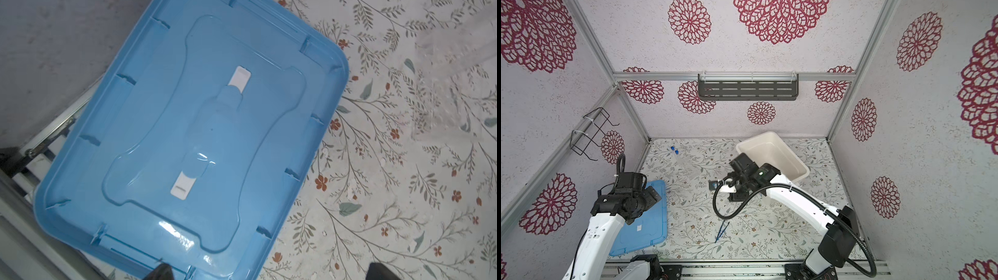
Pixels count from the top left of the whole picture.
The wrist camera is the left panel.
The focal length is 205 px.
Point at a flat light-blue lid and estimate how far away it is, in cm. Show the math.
Position in the image: (187, 129)
Edge pixels: (100, 84), (302, 185)
Apparent span = √((302 − 100)² + (185 − 84)²) = 226 px
True span ≈ 25.3 cm
Depth = focal length × true span / apparent span = 205 × 25.3 / 226 = 22.9 cm
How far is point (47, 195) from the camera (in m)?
0.213
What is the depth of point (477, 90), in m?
0.313
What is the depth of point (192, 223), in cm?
24.1
